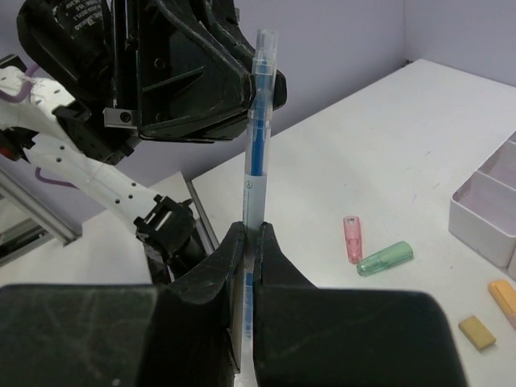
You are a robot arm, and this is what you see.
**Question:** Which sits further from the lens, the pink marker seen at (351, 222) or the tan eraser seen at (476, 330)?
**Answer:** pink marker

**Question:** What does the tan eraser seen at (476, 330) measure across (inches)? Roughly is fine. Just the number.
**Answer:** 1

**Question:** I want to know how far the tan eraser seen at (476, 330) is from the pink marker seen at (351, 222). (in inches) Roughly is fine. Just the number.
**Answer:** 9

